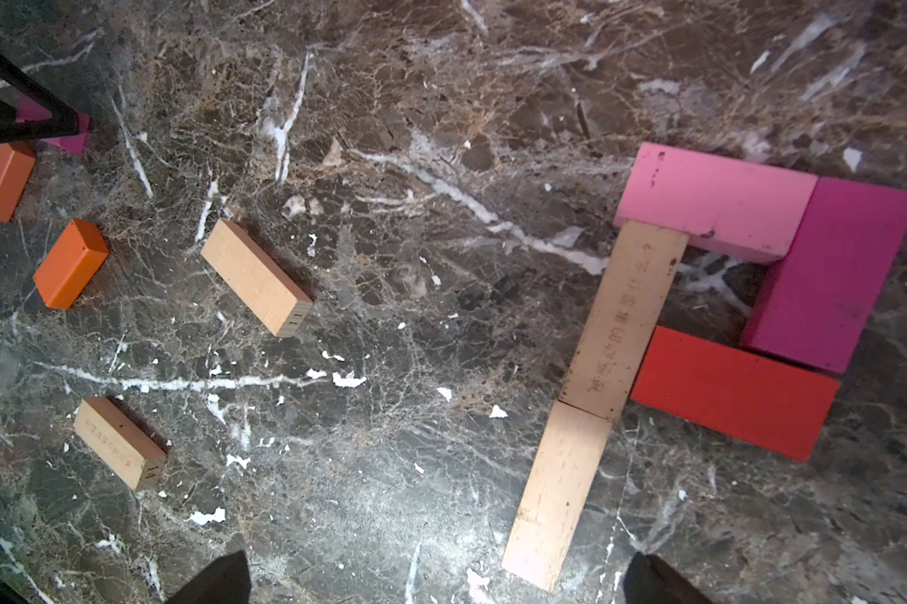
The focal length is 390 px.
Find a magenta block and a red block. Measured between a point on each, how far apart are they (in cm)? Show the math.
Magenta block: pixel (837, 273), depth ~ 13.5 cm
Red block: pixel (735, 390), depth ~ 14.5 cm
Gap in the image plane ~ 4.8 cm
Depth gap = 14.5 - 13.5 = 1.0 cm
Distance = sqrt(gap in the image plane**2 + depth gap**2) = sqrt(4.8**2 + 1.0**2) = 4.9 cm
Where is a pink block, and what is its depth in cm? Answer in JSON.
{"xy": [716, 202], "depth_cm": 14.7}
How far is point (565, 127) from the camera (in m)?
0.179
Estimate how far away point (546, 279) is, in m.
0.182
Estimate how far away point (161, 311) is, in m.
0.267
